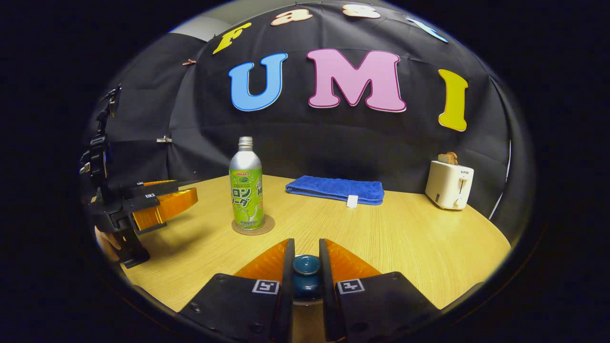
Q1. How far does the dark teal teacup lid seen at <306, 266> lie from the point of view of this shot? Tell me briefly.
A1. The camera is separated from the dark teal teacup lid seen at <306, 266> by 9.5 cm.

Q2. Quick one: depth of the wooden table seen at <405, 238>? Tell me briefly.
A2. The wooden table seen at <405, 238> has a depth from the camera of 20.7 cm.

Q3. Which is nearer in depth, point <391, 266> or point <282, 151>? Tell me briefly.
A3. Of the two, point <391, 266> and point <282, 151>, the one nearest the camera is point <391, 266>.

